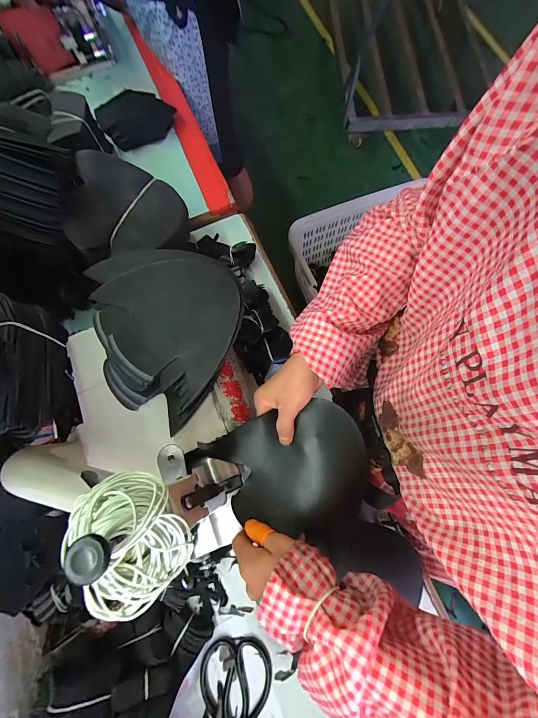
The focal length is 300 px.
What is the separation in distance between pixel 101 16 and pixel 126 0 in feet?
0.46

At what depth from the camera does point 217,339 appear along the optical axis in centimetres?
37.8

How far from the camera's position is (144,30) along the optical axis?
0.67 metres

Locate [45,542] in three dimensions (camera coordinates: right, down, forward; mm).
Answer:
(-311, 256, 416)

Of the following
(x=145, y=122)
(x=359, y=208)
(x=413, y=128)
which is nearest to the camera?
(x=145, y=122)

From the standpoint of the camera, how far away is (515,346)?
0.19 meters

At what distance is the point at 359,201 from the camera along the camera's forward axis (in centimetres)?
115.6

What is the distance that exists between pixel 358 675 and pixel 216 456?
0.24 m

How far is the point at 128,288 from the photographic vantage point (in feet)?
1.30

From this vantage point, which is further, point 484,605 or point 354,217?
point 354,217

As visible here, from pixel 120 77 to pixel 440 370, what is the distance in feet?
3.27

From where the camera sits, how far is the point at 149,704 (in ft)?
1.25

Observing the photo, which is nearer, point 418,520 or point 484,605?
point 484,605

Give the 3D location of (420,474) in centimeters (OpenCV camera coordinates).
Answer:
(15.4, 11.7, 30.4)

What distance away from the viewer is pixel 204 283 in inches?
16.01

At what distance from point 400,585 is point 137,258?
0.60 meters

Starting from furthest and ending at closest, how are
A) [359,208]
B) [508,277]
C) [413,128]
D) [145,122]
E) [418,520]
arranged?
[413,128]
[359,208]
[145,122]
[418,520]
[508,277]

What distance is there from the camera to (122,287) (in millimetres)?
395

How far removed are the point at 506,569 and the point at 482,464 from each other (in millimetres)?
83

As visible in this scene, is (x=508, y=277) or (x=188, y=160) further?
(x=188, y=160)

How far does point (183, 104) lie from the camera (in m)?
0.75

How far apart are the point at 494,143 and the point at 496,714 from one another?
397 mm

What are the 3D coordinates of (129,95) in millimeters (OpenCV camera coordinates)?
(-297, -560, 635)
